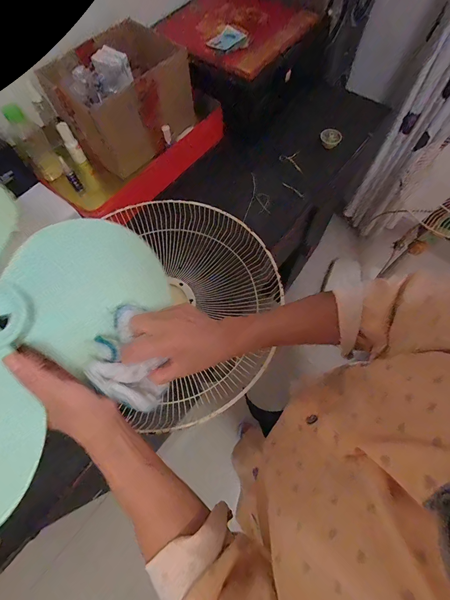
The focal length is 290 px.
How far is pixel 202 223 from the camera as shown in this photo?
0.620 metres

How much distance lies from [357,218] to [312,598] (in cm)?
160.3

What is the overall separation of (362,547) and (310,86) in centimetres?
133.6

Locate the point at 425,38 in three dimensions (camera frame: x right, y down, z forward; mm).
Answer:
(587, -764, 840)

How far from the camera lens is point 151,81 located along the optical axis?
0.615 metres

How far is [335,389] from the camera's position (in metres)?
0.325

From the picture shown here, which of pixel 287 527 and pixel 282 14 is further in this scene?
pixel 282 14

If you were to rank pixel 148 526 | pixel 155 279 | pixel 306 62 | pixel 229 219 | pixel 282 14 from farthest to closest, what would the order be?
1. pixel 306 62
2. pixel 282 14
3. pixel 229 219
4. pixel 155 279
5. pixel 148 526

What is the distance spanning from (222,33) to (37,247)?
29.31 inches

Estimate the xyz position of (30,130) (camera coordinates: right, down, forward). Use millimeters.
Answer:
(-427, -372, 630)

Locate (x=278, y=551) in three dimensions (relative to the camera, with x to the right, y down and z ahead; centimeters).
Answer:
(4.2, 19.6, 22.5)

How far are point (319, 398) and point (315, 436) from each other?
0.182ft

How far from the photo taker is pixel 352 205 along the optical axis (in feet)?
4.775

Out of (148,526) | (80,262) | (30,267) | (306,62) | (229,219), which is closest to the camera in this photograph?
(148,526)

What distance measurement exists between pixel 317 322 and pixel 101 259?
0.890ft

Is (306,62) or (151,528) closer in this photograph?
(151,528)

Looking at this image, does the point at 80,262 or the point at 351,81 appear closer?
the point at 80,262

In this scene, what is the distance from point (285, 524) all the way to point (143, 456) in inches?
5.89

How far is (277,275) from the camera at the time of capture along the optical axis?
0.534 m

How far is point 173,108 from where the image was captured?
668 millimetres

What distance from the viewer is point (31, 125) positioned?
62.9 centimetres

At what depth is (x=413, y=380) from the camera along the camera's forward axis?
0.233 m

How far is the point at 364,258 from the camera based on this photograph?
1.675m
